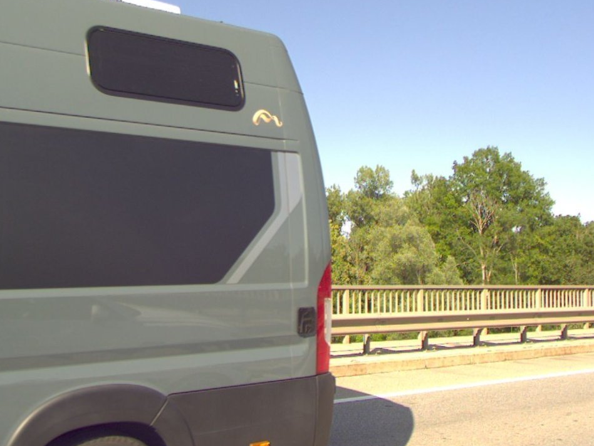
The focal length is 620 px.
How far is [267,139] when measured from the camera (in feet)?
10.5

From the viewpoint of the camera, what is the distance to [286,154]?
10.8 feet

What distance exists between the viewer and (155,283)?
9.09ft

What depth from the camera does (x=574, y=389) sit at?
8105mm

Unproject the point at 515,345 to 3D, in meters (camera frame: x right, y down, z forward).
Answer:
(3.73, 2.06, 11.16)

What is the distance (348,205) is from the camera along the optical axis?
3.53 metres

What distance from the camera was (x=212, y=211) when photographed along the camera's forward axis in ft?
9.72

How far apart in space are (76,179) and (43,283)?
1.46 feet

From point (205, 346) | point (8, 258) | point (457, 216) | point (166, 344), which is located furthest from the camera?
point (457, 216)

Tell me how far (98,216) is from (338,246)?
1.41 metres

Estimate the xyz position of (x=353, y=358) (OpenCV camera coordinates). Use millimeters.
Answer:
(308, 726, 3471)

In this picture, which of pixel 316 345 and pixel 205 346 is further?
pixel 316 345

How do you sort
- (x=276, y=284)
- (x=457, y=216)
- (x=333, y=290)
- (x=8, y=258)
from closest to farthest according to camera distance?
1. (x=8, y=258)
2. (x=276, y=284)
3. (x=333, y=290)
4. (x=457, y=216)

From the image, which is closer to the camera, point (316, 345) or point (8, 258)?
point (8, 258)

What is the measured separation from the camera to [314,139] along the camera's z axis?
344 centimetres

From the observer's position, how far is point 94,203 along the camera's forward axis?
2.61 m

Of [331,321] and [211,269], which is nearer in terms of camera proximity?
[211,269]

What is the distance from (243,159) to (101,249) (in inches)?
34.3

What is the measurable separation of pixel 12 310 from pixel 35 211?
15.6 inches

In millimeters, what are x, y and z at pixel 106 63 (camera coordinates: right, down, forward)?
(-872, -702, 2778)

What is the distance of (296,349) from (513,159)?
81.6 meters

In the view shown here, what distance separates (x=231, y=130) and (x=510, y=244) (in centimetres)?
6021

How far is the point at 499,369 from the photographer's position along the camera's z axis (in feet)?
30.5
